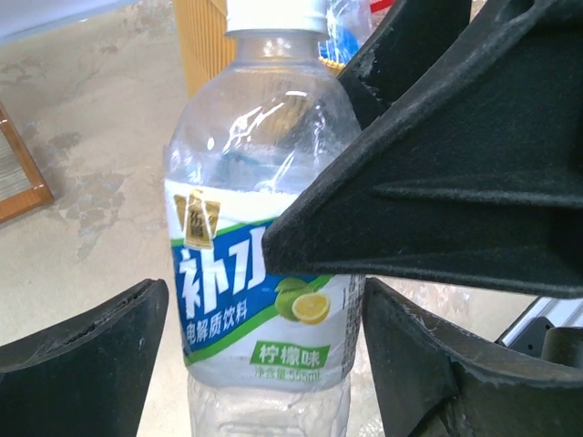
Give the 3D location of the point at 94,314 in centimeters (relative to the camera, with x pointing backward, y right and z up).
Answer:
(-10.1, -5.2, -2.5)

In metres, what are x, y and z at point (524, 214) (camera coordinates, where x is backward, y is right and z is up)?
(-0.096, 0.056, 0.001)

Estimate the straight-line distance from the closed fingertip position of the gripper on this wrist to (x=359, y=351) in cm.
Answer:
34.3

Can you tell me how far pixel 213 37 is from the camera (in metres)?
0.274

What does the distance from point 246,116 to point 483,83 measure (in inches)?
2.30

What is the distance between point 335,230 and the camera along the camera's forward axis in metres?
0.101

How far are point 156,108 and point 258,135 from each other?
479 mm

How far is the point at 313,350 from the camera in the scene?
123 mm

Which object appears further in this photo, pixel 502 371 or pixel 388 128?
pixel 388 128

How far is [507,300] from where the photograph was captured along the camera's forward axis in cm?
51.9

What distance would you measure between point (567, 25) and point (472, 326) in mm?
487

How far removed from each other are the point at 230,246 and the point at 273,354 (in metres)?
0.038

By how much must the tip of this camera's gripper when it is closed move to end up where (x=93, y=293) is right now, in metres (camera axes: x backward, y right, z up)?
(-0.274, -0.207, -0.057)

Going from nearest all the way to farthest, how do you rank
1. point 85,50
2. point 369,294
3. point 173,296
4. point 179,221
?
point 179,221
point 369,294
point 173,296
point 85,50

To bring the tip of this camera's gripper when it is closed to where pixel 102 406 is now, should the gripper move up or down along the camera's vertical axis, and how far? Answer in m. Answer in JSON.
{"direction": "down", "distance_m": 0.020}

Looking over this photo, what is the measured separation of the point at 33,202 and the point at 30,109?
0.493 feet

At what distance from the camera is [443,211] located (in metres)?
0.097

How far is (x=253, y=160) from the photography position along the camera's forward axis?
10.7cm

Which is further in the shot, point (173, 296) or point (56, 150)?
point (56, 150)

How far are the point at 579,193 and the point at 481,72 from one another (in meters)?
0.034

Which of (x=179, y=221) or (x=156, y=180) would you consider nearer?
(x=179, y=221)

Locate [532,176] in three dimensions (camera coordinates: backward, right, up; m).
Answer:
(-0.091, 0.055, 0.010)

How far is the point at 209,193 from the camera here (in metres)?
0.108

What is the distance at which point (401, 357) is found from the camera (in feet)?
0.330

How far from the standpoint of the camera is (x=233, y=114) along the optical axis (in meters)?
0.109

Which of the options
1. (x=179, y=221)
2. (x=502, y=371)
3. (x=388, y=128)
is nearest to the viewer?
(x=502, y=371)

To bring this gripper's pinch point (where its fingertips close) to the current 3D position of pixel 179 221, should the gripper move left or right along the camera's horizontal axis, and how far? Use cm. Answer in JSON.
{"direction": "left", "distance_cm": 2.1}
